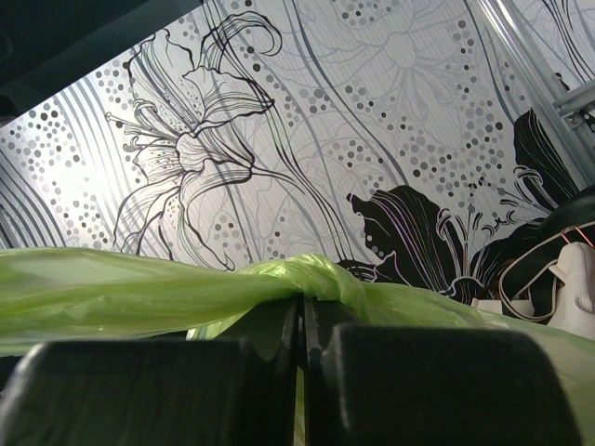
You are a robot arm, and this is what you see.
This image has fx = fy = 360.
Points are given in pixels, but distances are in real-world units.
pixel (430,125)–pixel (241,253) distance:
44 cm
farther from camera (pixel (430,125) vs pixel (569,232)):
pixel (430,125)
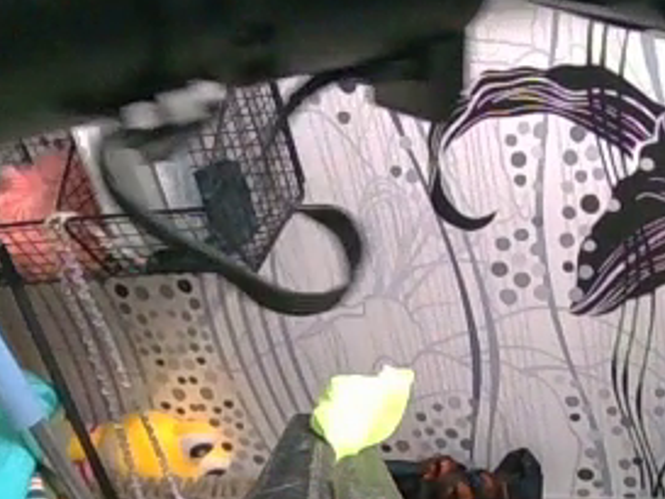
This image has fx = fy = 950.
pixel (91,483)–pixel (349,480) distance:
63 cm
farther from camera (pixel (342,444) vs pixel (120,458)):
pixel (120,458)
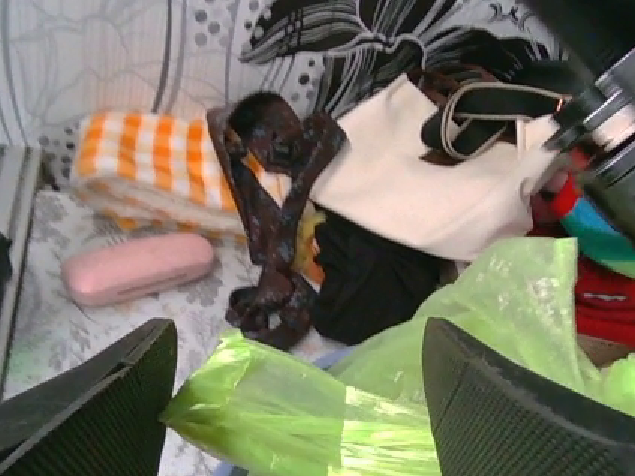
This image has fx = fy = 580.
pixel (479,124)–pixel (310,23) distance:
24 cm
farther from camera (pixel (479,124) vs pixel (417,424)):
pixel (479,124)
